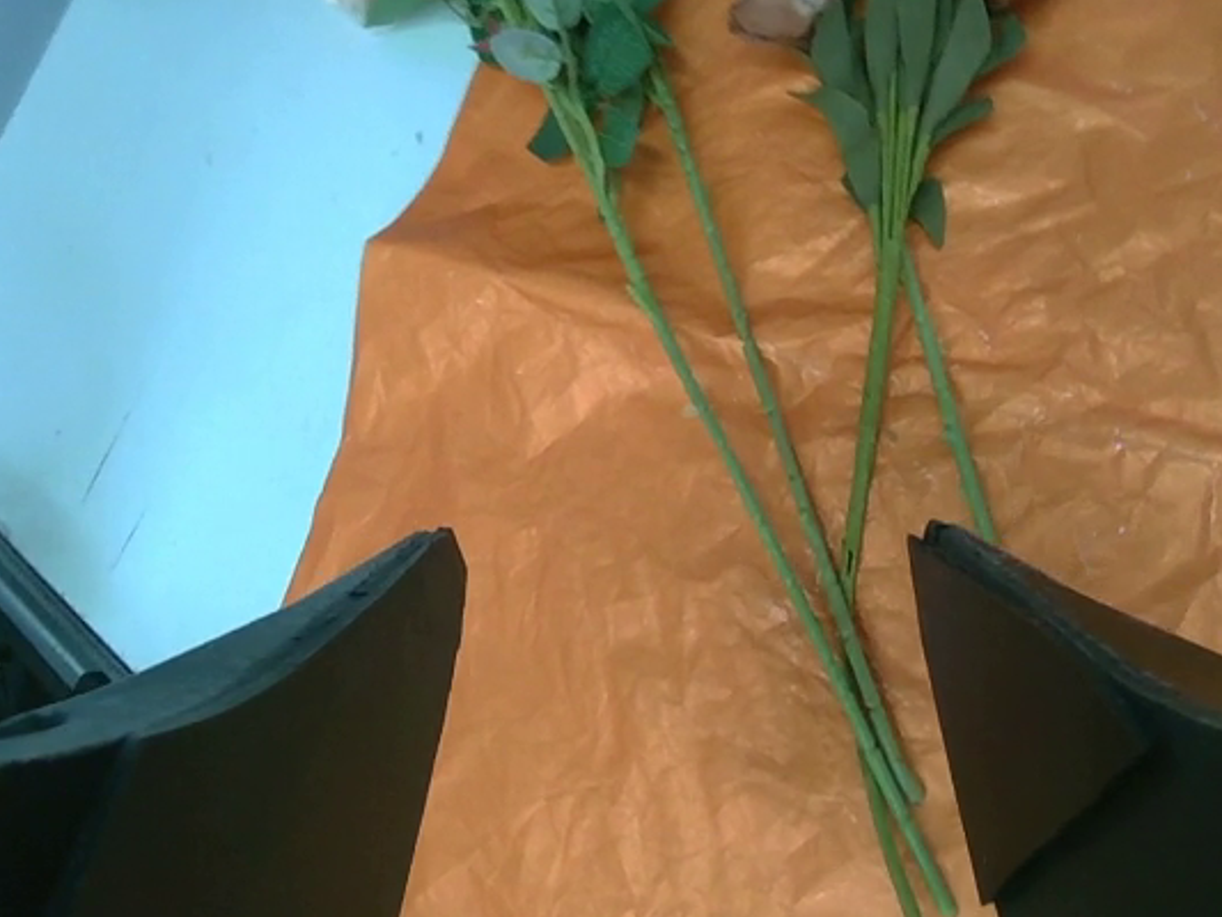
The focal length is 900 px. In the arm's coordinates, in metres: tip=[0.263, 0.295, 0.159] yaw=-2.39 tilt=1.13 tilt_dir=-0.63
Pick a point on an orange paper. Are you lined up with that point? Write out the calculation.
Orange paper: at (1177, 278)
Where the gripper would land if lowered straight down: (866, 585)
Error right in the picture ~ 0.097 m
Error up in the picture ~ 0.088 m
Picture right, in the arm's axes = (cos(yaw), sin(yaw)) = (cos(-2.39), sin(-2.39)) = (-0.731, -0.683)
Picture up, in the arm's axes = (-sin(yaw), cos(yaw)) = (0.683, -0.731)
Move = error right * picture right + error up * picture up = 0.097 * (-0.731, -0.683) + 0.088 * (0.683, -0.731) = (-0.011, -0.131) m
New position = tip + move = (0.263, 0.295) + (-0.011, -0.131) = (0.252, 0.164) m
Length of the move = sqrt((-0.011)**2 + (-0.131)**2) = 0.131 m
Lined up (within 0.02 m)? 0.131 >= 0.02, so no
